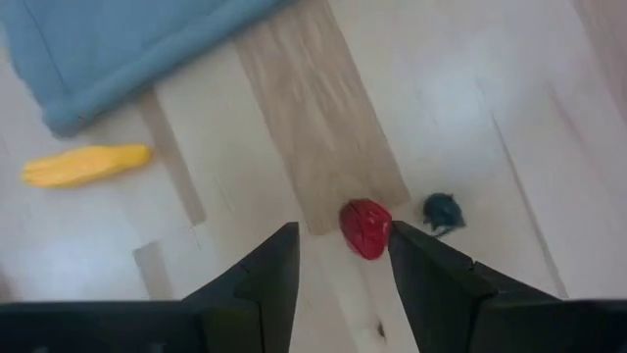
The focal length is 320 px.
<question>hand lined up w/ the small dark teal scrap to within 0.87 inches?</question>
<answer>no</answer>
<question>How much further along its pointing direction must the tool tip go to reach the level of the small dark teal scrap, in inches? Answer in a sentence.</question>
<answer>In the pointing direction, the distance still to close between the jaws and the small dark teal scrap is 1.0 inches.</answer>
